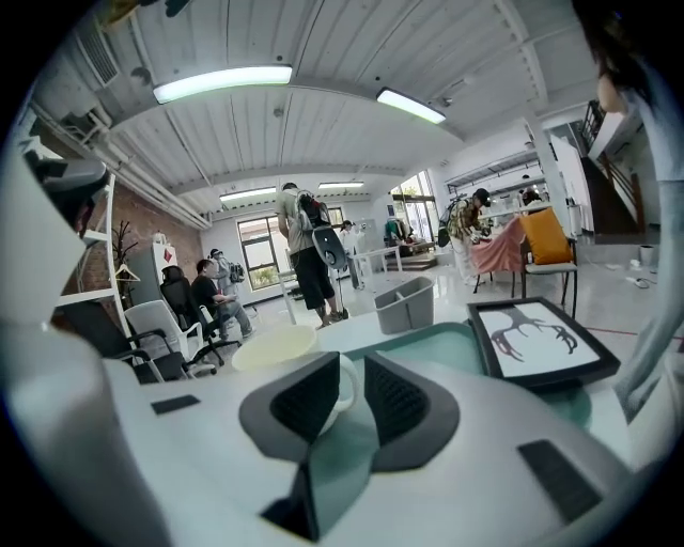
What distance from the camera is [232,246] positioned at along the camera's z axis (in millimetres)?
4132

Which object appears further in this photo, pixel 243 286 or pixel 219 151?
pixel 243 286

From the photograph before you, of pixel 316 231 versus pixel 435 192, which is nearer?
pixel 316 231

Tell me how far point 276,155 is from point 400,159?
2940 millimetres

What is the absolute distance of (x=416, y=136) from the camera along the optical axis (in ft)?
8.333

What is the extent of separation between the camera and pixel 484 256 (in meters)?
1.574

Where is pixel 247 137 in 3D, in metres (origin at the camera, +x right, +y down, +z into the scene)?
(-1.503, -2.034, 1.776)

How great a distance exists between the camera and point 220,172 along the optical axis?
2306 mm

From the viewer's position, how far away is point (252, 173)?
2634 mm

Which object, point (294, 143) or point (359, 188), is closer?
point (294, 143)

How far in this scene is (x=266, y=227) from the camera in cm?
454.8

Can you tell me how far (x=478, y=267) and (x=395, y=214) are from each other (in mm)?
4493

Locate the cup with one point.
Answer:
[276, 347]

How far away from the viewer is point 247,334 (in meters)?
2.243

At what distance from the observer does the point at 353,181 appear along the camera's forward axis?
13.665 ft

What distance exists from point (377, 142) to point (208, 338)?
4.238 m

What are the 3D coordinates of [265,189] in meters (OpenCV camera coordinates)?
(-1.701, -1.720, 2.947)

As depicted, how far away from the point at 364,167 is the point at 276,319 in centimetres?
402.9
